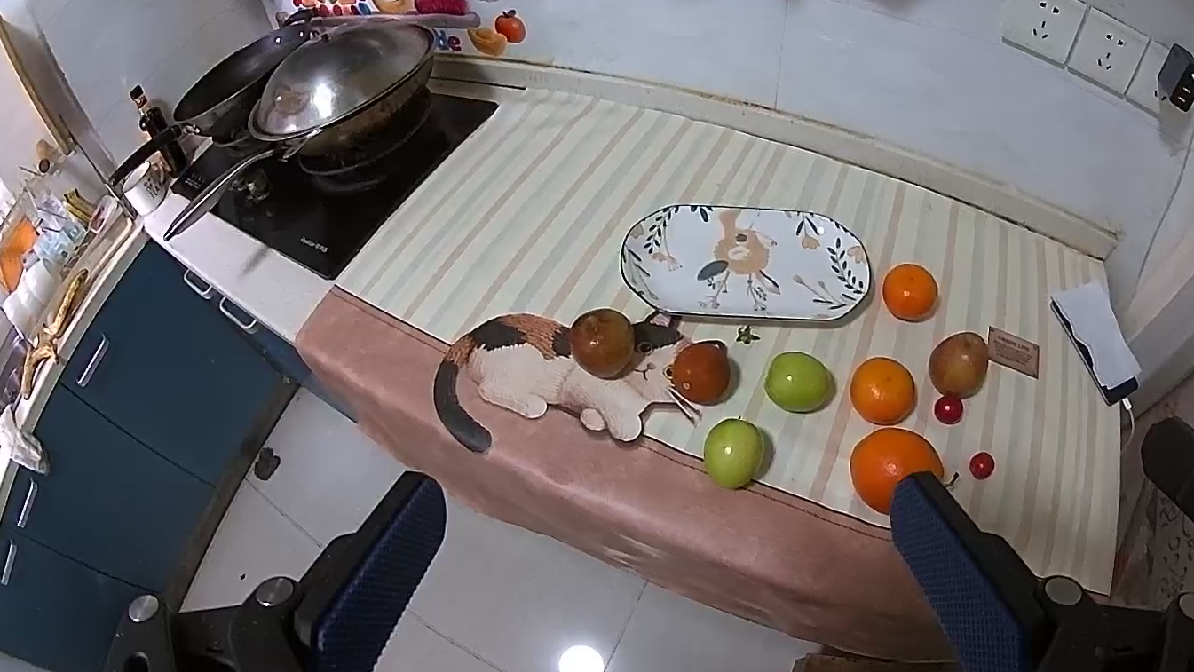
**If a claw at its widest opening fit the floral plate at (693, 260) with no room to spare, could it pick up the green apple at (732, 456)?**
yes

**Rotating the image by a full turn, which half holds the large orange at (885, 456), left or right?**
right

**As a diptych made by cutting this image in two, which panel shows the large orange at (885, 456), right or left?**
right

